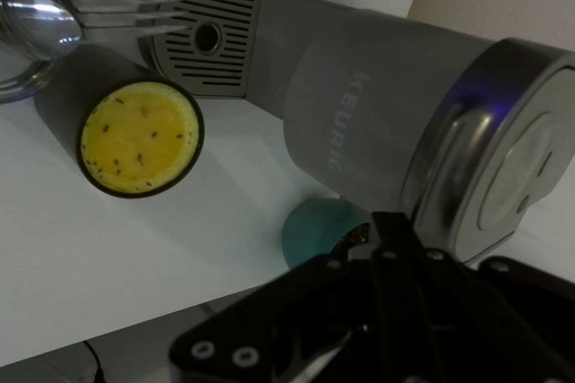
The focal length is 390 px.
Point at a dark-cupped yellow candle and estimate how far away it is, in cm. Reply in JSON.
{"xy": [139, 139], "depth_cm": 28.0}
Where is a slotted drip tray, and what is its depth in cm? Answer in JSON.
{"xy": [219, 69], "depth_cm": 37.7}
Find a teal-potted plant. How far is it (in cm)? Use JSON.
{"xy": [310, 230], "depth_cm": 57.0}
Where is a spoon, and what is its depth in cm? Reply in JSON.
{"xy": [39, 26], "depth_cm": 17.0}
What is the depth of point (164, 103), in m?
0.28
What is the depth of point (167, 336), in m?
0.97
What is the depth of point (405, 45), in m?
0.19
